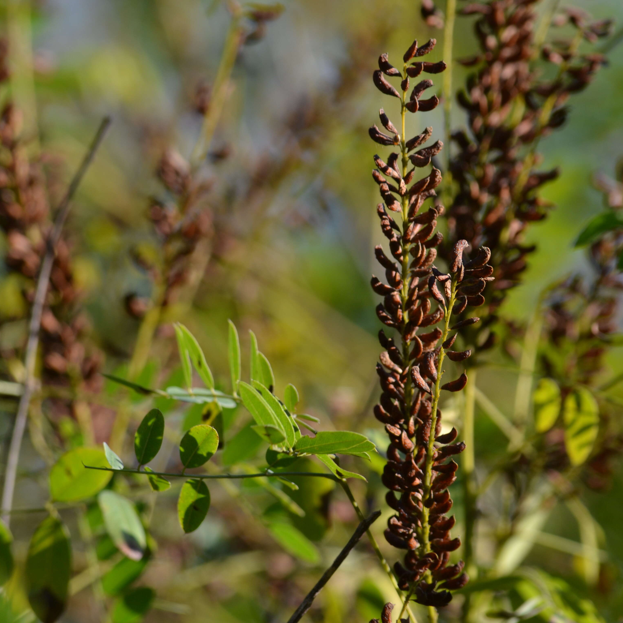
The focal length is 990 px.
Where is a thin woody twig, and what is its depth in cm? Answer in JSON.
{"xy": [35, 326], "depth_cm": 31.8}
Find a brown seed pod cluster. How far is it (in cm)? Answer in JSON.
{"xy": [416, 338], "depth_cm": 22.2}
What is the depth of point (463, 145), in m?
0.283
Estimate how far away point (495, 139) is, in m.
0.283
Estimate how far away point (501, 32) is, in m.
0.290
